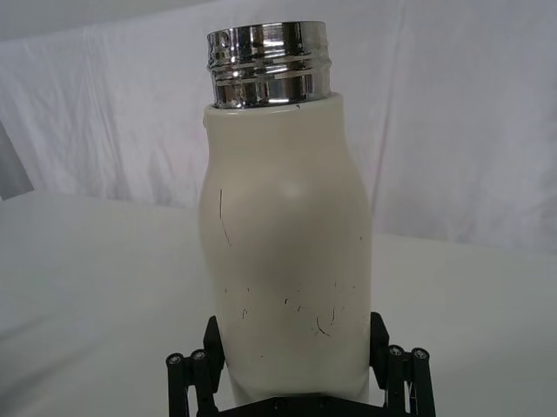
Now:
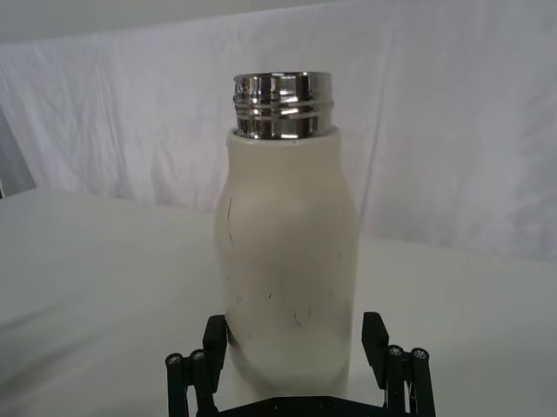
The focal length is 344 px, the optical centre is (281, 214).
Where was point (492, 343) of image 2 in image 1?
[525, 356]
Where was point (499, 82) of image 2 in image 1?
[523, 61]
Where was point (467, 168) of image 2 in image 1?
[486, 157]
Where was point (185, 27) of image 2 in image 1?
[178, 15]
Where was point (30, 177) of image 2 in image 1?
[28, 180]
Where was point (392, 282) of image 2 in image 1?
[407, 285]
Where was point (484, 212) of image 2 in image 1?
[505, 205]
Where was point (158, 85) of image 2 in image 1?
[152, 79]
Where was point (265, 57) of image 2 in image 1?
hidden
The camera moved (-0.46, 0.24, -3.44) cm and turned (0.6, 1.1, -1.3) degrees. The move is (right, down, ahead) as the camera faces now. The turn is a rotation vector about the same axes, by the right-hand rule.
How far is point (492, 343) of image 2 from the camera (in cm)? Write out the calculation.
In image 1: (525, 356)
Lens distortion: small
Corrected for the turn = (525, 356) rotated by (-0.6, -1.1, 1.3) degrees = (513, 364)
Shift in x = 513 - 492 = 21 px
Pixels from centre = 513 - 281 = 232 px
Depth = (focal length * move right - pixels from centre * move ahead) / shift = (344 * (-0.46) - 232 * (-3.44)) / 21 = (-158.24 - (-798.08)) / 21 = 639.84 / 21 = 30.5 cm
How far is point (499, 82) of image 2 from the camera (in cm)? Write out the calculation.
In image 1: (523, 61)
Lens distortion: small
Corrected for the turn = (523, 61) rotated by (-0.6, -1.1, 1.3) degrees = (515, 73)
Shift in x = 515 - 499 = 16 px
Pixels from centre = 515 - 281 = 234 px
Depth = (focal length * move right - pixels from centre * move ahead) / shift = (344 * (-0.46) - 234 * (-3.44)) / 16 = (-158.24 - (-804.96)) / 16 = 646.72 / 16 = 40.4 cm
